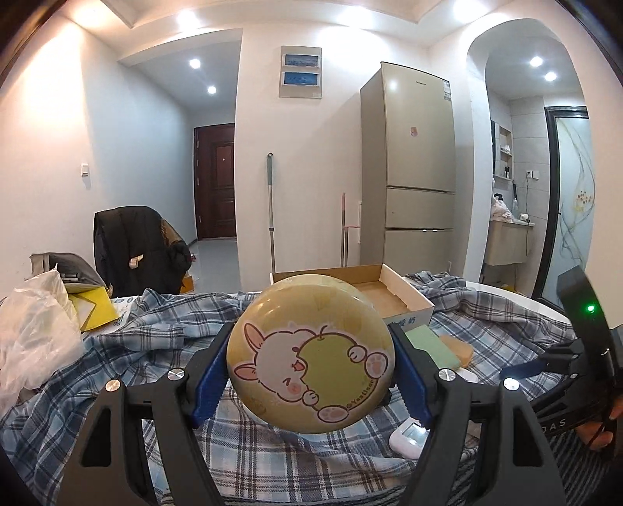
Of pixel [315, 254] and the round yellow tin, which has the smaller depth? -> round yellow tin
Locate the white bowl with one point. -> Not visible
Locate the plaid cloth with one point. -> [156, 343]
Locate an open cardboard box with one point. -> [405, 290]
